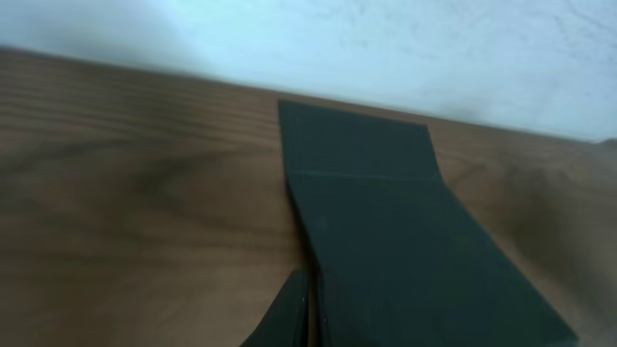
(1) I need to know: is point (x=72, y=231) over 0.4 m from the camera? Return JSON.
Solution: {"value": false}
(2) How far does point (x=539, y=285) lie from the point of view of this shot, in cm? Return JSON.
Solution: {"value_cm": 38.1}
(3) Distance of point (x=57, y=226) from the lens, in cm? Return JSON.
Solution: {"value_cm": 18.8}
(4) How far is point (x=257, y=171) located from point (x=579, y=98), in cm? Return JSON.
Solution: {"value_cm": 54.6}
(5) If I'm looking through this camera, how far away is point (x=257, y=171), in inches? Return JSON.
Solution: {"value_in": 10.4}
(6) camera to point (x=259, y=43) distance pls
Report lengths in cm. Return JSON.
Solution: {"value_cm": 29.0}
